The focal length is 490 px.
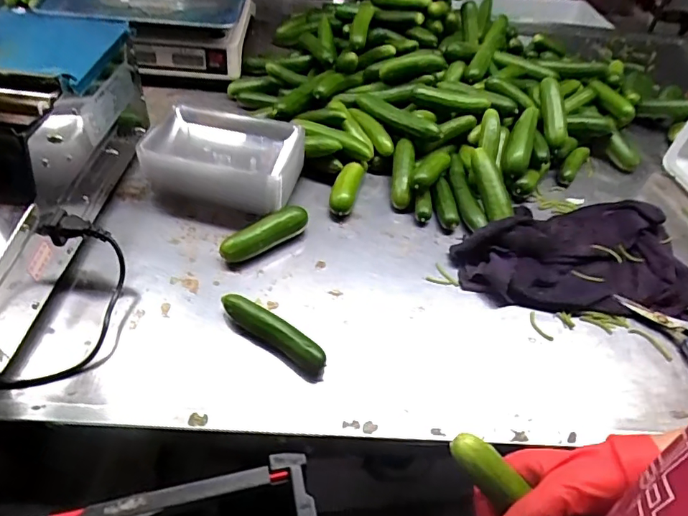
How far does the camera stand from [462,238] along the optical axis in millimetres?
670

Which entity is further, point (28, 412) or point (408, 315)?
point (408, 315)

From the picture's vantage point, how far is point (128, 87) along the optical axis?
0.710 metres

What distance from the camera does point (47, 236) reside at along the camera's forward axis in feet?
1.779

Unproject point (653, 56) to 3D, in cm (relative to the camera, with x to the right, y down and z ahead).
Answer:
(74.9, -48.8, 118.7)

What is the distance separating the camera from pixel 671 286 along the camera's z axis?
0.612 metres

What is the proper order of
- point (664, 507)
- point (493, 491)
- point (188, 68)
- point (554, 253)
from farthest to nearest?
point (188, 68)
point (554, 253)
point (493, 491)
point (664, 507)

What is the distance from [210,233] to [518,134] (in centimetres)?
48.2

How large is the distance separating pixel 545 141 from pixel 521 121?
49mm

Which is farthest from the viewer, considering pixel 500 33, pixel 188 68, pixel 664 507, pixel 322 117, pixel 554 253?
pixel 500 33

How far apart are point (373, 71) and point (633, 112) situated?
0.459 m

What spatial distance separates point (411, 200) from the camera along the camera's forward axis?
2.282 ft

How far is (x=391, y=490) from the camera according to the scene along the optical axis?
0.900 meters

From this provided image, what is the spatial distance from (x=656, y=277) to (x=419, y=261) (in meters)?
0.308

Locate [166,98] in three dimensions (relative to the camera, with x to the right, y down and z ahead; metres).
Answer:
(-0.332, -0.298, 0.914)

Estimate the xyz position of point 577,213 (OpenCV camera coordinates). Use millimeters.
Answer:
(339, -64, 714)

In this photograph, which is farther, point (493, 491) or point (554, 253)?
point (554, 253)

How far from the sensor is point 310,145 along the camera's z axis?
28.21 inches

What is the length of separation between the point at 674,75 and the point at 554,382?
41.32 inches

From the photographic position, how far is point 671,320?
0.601 meters

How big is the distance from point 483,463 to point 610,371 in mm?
277

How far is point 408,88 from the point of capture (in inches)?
31.05

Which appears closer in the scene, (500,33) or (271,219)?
(271,219)
